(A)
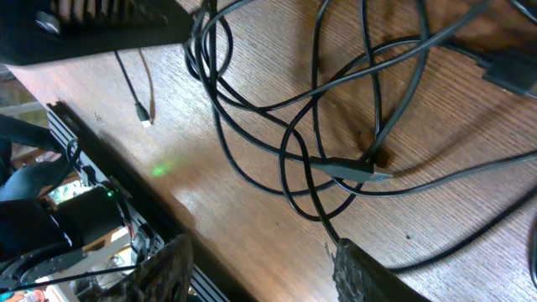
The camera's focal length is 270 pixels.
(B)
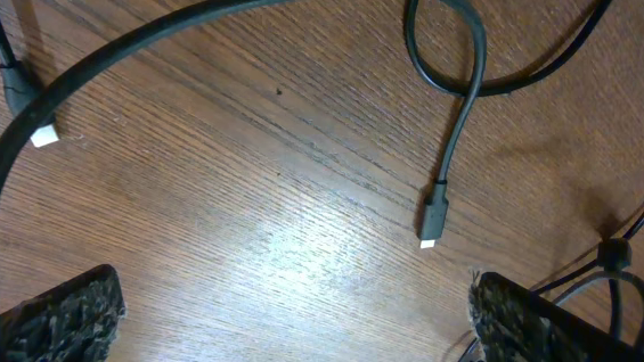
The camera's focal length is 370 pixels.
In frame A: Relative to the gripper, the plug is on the right.
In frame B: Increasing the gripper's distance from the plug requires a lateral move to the left.
